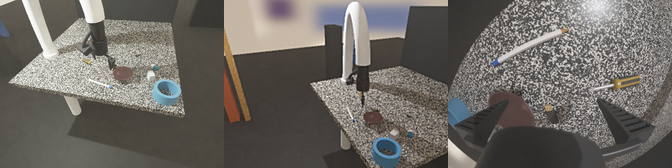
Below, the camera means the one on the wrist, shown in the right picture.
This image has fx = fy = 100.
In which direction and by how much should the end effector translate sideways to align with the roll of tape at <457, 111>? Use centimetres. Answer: 25.0 centimetres to the left or so.
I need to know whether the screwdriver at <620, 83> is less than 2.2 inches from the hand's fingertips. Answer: no
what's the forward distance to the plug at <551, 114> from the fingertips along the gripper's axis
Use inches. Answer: 2.0 inches more.
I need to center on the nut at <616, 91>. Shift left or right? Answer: My answer: right.
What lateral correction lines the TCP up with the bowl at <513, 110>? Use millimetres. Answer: 84 millimetres to the left, approximately.
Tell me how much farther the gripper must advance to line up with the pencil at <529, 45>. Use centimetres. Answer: Estimated 4.6 centimetres.
